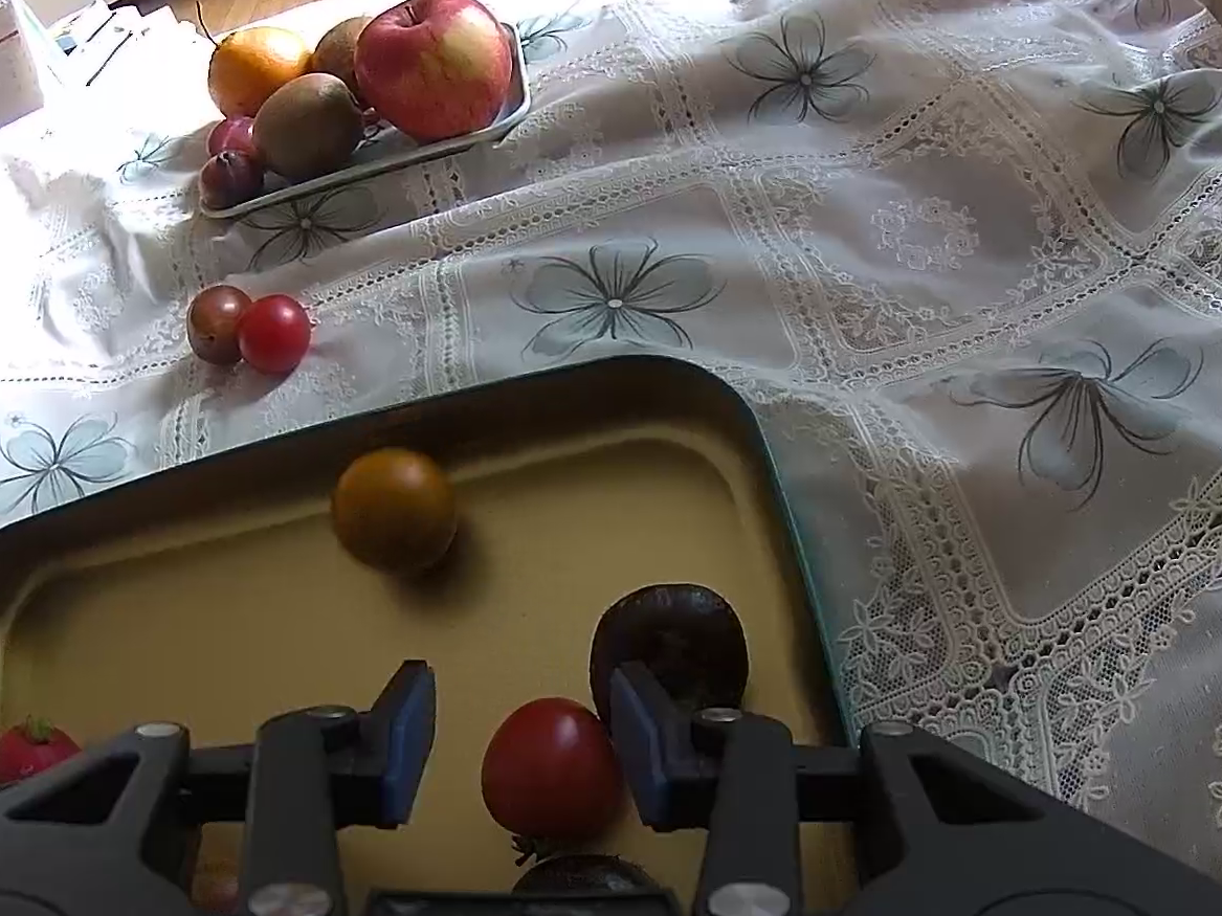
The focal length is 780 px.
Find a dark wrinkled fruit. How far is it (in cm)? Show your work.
Position in the image: (666, 644)
Edge pixels: (589, 662), (744, 638)
Apparent size = √((744 - 589)² + (662 - 638)²) = 157 px
Physical size ≈ 4.0 cm
Depth = focal length · physical size / apparent size = 780 · 4.0 / 157 = 19.9 cm
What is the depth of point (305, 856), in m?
0.063
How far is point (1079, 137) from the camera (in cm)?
23.7
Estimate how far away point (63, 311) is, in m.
0.388
